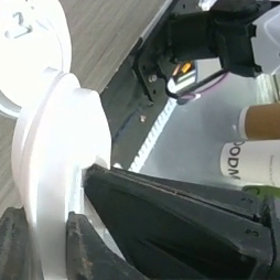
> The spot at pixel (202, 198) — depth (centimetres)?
20.1
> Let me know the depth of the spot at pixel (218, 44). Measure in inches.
22.0
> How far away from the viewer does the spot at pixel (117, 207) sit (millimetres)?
190
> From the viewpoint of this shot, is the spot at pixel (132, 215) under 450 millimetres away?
Yes
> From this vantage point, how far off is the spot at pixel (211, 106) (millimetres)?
767
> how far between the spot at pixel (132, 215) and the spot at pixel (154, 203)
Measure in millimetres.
12
